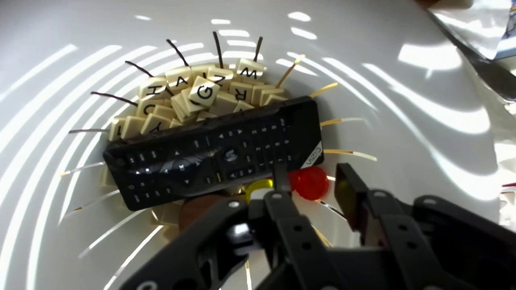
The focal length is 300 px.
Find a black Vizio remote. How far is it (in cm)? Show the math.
Position in the image: (217, 153)
Endpoints: (113, 178), (320, 129)
Size in pixels = √((320 − 113)² + (178 − 129)²) = 213 px
Real size ≈ 15.8 cm
Distance from the camera = focal length × real size / size in pixels = 300 × 15.8 / 213 = 22.3 cm
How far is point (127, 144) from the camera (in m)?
0.21
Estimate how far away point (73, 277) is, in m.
0.19
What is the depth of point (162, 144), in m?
0.21
